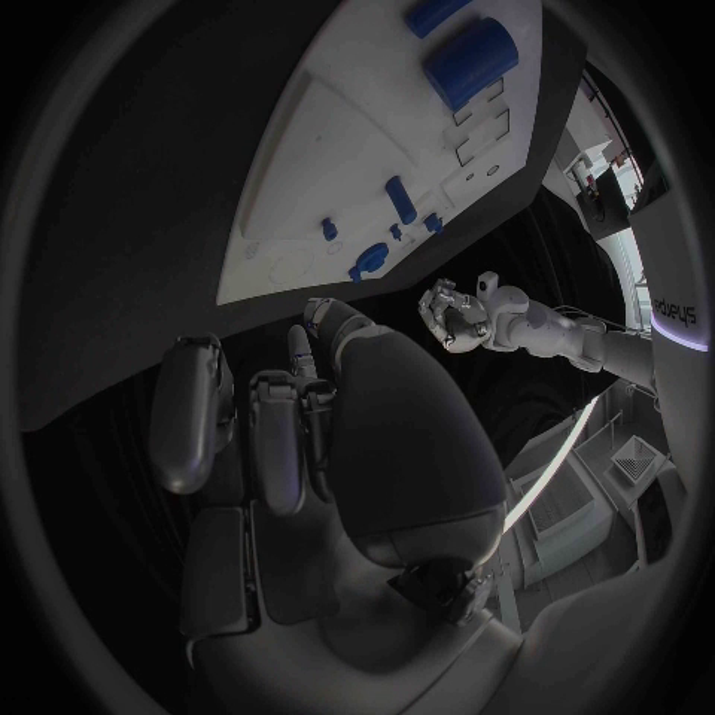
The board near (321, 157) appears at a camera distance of 10.4 centimeters.
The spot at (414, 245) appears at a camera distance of 38.2 centimeters.
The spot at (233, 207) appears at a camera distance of 12.0 centimeters.
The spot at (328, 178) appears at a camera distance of 12.4 centimeters.
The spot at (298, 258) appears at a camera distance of 22.4 centimeters.
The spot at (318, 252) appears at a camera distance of 23.6 centimeters.
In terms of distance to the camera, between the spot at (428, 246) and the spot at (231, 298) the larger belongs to the spot at (428, 246).
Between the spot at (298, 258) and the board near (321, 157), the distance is 12.8 centimeters.
